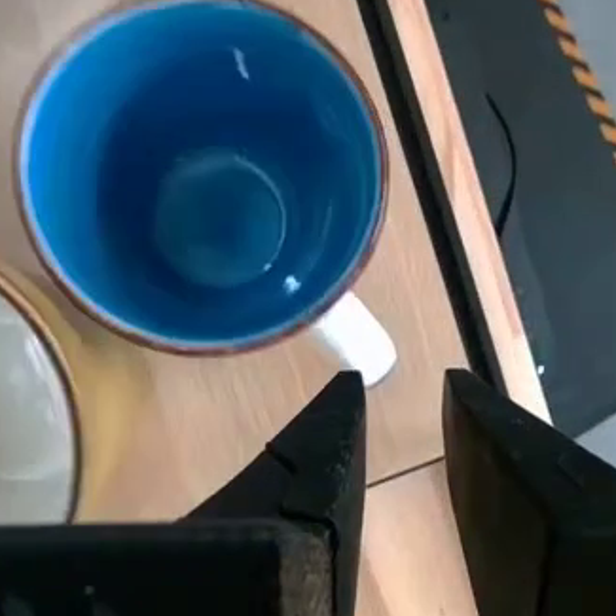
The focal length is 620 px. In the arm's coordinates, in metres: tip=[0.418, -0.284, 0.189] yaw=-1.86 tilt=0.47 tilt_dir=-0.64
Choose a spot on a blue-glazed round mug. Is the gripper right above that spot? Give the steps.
Blue-glazed round mug: at (203, 167)
Spot straight below the gripper: (314, 365)
Error right in the image ≈ -0.045 m
Error up in the image ≈ 0.074 m
Image right, in the arm's axes = (cos(yaw), sin(yaw)) = (cos(-1.86), sin(-1.86)) = (-0.285, -0.958)
Image up, in the arm's axes = (-sin(yaw), cos(yaw)) = (0.958, -0.285)
Move = error right × image right + error up × image up = -0.045 × (-0.285, -0.958) + 0.074 × (0.958, -0.285) = (0.084, 0.022) m
New position = tip + move = (0.418, -0.284) + (0.084, 0.022) = (0.502, -0.262) m
Distance to move = √(0.084² + 0.022²) = 0.087 m
Lined up (within 0.02 m)? 0.087 ≥ 0.02, so no
